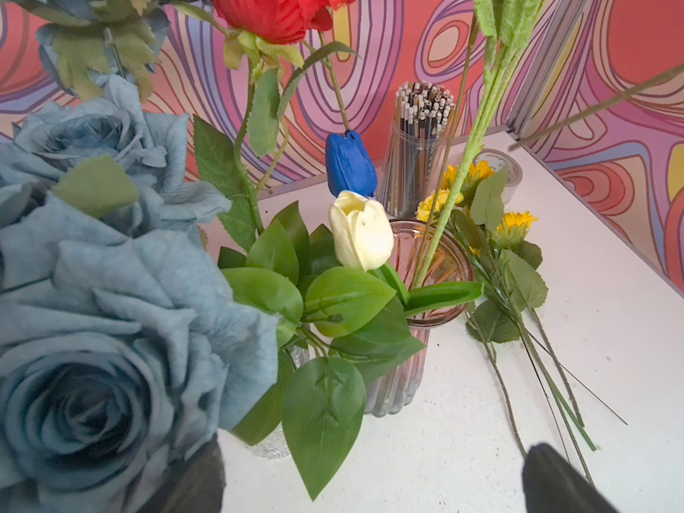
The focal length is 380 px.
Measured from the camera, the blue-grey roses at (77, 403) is 89 millimetres away.
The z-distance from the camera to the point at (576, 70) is 694 millimetres.
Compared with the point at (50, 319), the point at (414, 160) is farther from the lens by 448 millimetres.
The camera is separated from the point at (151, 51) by 218 millimetres.
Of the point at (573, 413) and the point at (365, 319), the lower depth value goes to the point at (365, 319).
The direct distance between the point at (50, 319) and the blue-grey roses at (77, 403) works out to 19 millimetres.
